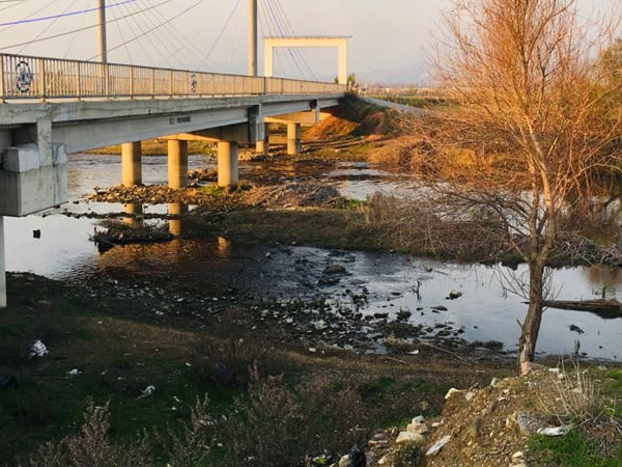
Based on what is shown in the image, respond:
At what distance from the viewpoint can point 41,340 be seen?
13.4 meters

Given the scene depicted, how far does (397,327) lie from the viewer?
16502mm

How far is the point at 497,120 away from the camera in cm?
1170

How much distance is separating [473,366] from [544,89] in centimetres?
543

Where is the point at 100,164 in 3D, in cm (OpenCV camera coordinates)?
(-1459, -477, 5149)

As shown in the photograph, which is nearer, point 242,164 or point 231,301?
point 231,301

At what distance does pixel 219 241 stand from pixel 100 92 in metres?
7.16

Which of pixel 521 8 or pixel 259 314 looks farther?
pixel 259 314

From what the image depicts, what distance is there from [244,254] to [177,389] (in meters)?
12.9

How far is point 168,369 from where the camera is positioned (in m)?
12.0

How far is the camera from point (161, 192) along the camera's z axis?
118 feet

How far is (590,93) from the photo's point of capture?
12017 millimetres

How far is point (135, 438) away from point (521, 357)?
21.6ft

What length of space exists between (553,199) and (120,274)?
13.0m

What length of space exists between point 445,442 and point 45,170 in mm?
11504

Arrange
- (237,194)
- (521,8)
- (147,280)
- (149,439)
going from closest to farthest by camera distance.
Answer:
1. (149,439)
2. (521,8)
3. (147,280)
4. (237,194)

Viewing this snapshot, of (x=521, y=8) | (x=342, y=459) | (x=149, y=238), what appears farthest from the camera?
(x=149, y=238)

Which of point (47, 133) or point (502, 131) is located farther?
point (47, 133)

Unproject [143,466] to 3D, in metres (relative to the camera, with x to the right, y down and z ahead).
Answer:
(-1.47, 2.05, 6.54)

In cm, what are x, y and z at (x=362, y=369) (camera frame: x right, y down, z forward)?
(90, 238, 1288)

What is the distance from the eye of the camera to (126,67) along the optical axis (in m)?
23.3

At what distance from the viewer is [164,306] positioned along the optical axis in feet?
57.7

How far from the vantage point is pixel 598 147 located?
11.6 meters
